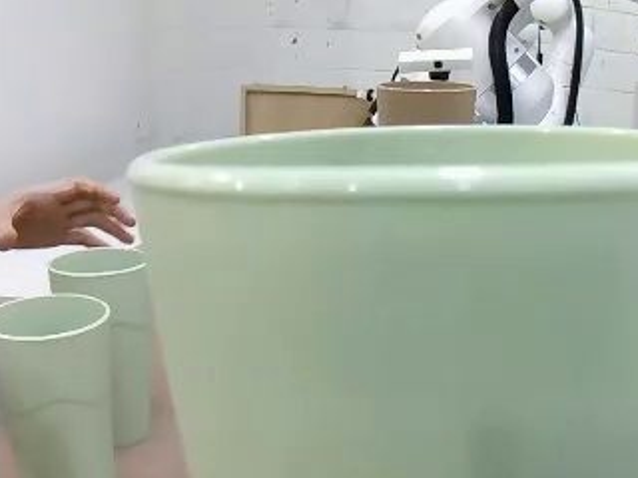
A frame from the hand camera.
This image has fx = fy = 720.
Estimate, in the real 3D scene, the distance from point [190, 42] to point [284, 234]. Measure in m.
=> 3.551 metres
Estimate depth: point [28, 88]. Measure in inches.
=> 91.9 inches
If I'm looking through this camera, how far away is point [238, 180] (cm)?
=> 6.3 centimetres
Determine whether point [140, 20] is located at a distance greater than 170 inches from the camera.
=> Nope
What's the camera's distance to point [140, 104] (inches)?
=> 130.3 inches
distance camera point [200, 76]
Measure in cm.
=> 346.0 centimetres
